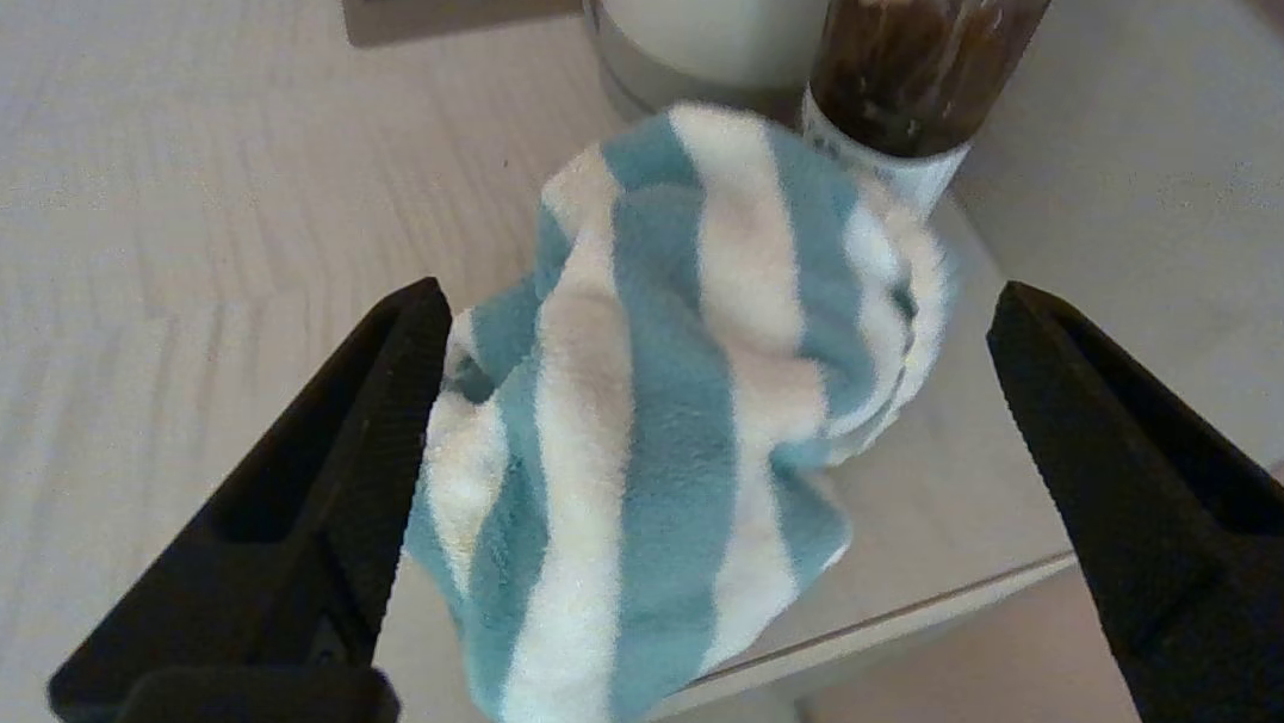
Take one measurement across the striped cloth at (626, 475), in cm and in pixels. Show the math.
Real size ≈ 19.5 cm
Endpoints: (486, 713), (816, 153)
Size in pixels = √((816 - 486)² + (713 - 153)²) = 650 px
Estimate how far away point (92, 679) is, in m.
0.060
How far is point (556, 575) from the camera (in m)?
0.200
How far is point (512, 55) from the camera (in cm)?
39.6
